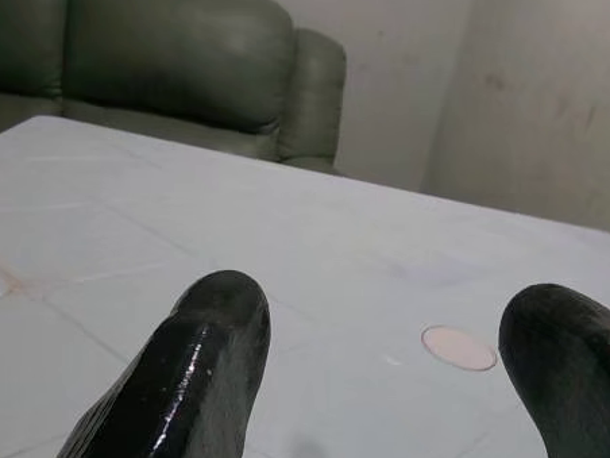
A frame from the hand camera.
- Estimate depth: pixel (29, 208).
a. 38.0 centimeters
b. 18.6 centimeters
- a. 38.0 centimeters
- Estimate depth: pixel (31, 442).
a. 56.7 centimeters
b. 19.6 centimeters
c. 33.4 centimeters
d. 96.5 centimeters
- b. 19.6 centimeters
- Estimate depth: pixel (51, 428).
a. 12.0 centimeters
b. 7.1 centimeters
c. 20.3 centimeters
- c. 20.3 centimeters
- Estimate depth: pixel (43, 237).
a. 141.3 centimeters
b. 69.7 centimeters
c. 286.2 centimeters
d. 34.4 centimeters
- d. 34.4 centimeters
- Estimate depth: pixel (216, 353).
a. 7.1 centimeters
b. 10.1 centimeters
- a. 7.1 centimeters
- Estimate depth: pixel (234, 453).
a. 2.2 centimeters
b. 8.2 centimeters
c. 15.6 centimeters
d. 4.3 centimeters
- b. 8.2 centimeters
